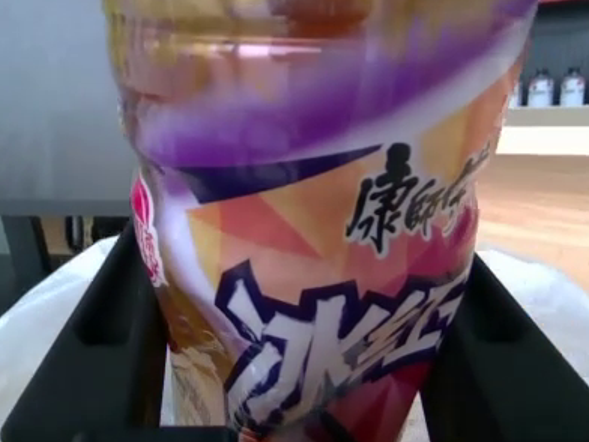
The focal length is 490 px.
The estimated depth of pixel (313, 139) from the camera is 6.0 centimetres.
The estimated depth of pixel (343, 172) from the camera is 6.3 centimetres.
The estimated depth of pixel (552, 411) from the camera is 7.2 centimetres.
The estimated depth of pixel (353, 54) from the camera is 5.6 centimetres.
The estimated depth of pixel (442, 399) from the camera is 8.9 centimetres.
